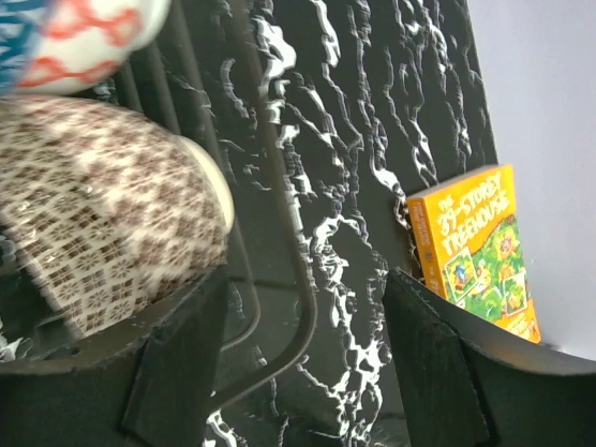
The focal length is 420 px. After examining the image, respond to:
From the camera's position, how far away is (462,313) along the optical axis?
98mm

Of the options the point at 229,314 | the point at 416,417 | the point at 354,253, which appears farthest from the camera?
the point at 354,253

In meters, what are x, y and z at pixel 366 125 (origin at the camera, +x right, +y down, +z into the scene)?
(0.058, -0.083, 0.355)

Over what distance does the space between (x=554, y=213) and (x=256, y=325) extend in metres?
0.388

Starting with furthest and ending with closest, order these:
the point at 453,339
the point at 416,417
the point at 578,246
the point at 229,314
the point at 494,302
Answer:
the point at 578,246 > the point at 494,302 > the point at 229,314 > the point at 416,417 > the point at 453,339

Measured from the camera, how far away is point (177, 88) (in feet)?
0.869

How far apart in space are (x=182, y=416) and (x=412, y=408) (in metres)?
0.059

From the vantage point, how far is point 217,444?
0.887 feet

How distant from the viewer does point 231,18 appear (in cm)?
28.8

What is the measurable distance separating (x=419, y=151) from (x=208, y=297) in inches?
12.35

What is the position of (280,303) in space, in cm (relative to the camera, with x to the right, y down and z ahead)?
(-1.3, 5.7, 30.1)

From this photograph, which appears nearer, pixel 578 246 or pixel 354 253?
pixel 354 253

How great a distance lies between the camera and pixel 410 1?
1.287 ft

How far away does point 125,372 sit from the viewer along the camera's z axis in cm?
7.1

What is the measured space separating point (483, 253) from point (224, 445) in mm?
286

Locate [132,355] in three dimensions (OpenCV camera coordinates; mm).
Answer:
(-30, 24, 76)

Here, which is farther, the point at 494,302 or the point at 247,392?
the point at 494,302

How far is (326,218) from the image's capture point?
32.7 cm

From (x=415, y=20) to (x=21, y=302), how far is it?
39.0cm

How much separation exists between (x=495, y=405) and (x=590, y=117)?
47.8cm

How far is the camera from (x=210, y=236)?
0.482 ft

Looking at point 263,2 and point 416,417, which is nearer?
point 416,417

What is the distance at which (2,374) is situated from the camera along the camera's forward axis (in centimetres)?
4.3
